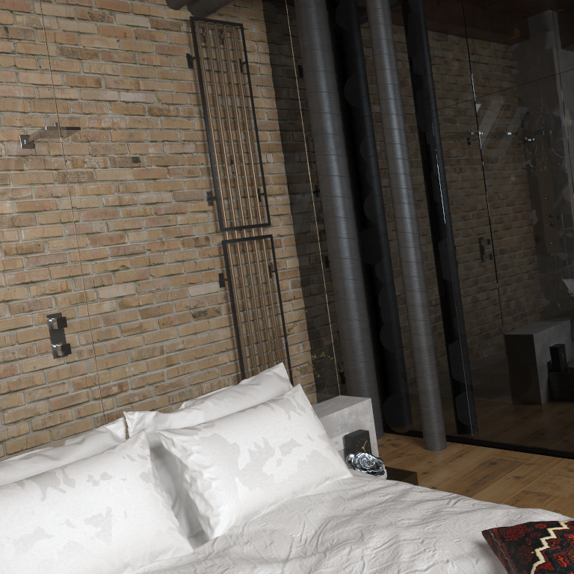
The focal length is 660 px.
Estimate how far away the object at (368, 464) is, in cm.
299.9
